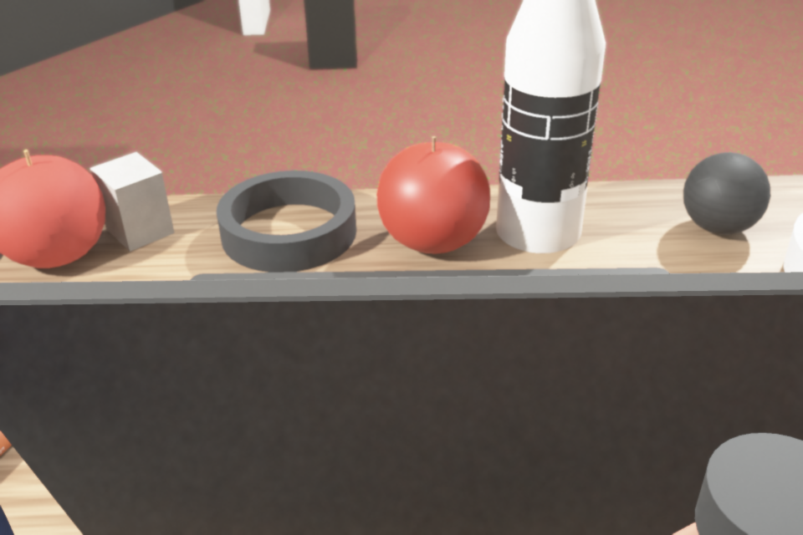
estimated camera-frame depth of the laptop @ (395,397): 11.0 in
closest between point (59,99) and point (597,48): Point (597,48)
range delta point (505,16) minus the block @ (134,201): 95.7 in
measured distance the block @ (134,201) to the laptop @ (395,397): 14.2 in
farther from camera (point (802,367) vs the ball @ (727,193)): The ball @ (727,193)
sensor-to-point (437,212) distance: 21.3 in
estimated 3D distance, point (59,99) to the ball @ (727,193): 91.9 in
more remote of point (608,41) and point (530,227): Point (608,41)
